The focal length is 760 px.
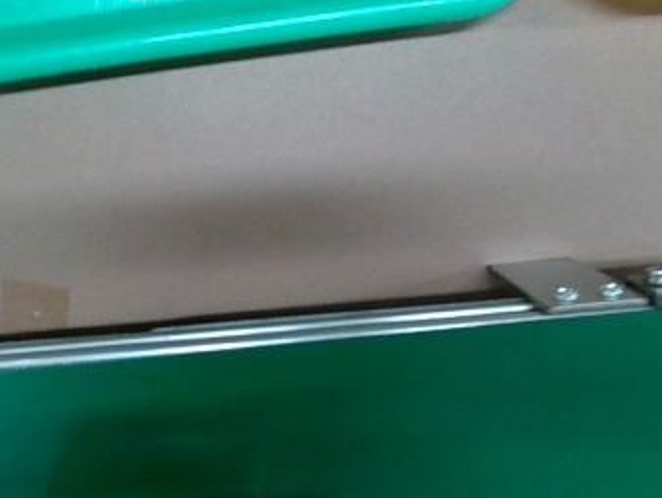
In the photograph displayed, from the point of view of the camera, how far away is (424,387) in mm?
251

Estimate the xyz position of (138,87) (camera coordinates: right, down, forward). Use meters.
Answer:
(-0.076, -0.063, 0.296)

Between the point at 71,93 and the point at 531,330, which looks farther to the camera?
the point at 71,93

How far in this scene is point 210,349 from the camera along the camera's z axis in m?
0.246

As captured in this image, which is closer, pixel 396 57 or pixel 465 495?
pixel 465 495

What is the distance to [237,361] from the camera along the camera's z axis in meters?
0.246

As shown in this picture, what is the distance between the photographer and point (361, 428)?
25.3 centimetres

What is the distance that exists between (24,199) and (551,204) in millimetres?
213

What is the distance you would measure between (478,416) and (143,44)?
0.173 m

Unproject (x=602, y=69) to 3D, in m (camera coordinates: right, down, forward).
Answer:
(0.103, -0.068, 0.303)

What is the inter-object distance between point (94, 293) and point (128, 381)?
77mm

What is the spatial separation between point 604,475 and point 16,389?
0.201 m

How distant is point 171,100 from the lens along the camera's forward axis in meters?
0.297

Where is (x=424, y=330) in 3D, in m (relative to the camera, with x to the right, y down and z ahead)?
(0.030, 0.027, 0.248)

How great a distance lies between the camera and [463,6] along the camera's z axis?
0.272 m

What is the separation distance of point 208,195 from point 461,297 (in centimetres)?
11.2

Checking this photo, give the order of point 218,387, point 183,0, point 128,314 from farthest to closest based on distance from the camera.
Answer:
point 128,314, point 183,0, point 218,387

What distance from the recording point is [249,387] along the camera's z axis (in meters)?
0.248

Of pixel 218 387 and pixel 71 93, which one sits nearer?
pixel 218 387

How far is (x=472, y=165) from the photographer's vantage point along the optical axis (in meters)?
0.308

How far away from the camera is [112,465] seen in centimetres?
25.1

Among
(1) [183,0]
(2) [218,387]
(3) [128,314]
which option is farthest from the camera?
(3) [128,314]

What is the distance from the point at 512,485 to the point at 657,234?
0.125 metres
